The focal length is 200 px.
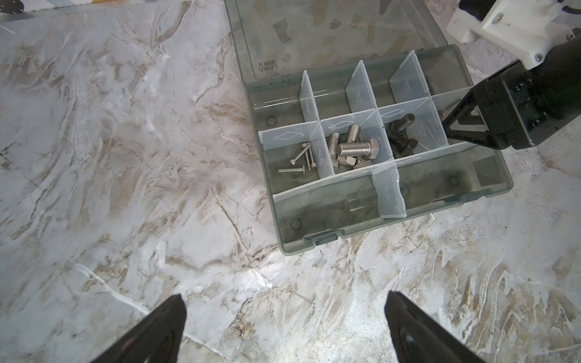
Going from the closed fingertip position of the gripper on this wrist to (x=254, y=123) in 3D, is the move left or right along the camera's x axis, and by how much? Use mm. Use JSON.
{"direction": "left", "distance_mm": 38}

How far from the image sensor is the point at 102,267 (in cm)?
25.0

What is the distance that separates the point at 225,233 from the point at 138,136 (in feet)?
0.565

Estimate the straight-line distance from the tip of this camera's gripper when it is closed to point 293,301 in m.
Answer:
0.183

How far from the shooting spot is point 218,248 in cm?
26.3

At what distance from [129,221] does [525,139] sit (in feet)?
1.387

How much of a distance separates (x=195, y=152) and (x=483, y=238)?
419 mm

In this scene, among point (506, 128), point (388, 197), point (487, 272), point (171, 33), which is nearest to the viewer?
point (506, 128)

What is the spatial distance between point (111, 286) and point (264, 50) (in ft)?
1.183

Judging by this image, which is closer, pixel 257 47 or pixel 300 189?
pixel 300 189

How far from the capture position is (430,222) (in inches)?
11.31

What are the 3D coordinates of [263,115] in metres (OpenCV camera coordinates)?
(-0.034, -0.101, 0.293)

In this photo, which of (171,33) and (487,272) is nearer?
(487,272)

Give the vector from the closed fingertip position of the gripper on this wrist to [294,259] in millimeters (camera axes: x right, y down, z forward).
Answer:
(11, 33, 173)

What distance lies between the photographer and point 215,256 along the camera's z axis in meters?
0.261

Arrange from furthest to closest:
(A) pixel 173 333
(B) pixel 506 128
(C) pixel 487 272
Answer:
(C) pixel 487 272
(B) pixel 506 128
(A) pixel 173 333

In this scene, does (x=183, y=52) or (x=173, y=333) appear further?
(x=183, y=52)

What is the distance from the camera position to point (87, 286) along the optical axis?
0.806 feet

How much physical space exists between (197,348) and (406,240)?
0.295m

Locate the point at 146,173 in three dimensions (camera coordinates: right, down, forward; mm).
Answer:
(-186, -22, 272)

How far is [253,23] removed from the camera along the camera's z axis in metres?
0.319

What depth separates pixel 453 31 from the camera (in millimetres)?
206

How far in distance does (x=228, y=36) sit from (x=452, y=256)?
1.444ft

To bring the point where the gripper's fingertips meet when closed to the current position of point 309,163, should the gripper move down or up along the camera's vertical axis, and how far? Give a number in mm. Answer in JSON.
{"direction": "up", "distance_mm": 86}

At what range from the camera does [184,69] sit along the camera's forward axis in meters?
0.299

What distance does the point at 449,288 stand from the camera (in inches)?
10.82

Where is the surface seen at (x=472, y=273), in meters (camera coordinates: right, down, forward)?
(0.255, 0.106, 0.280)
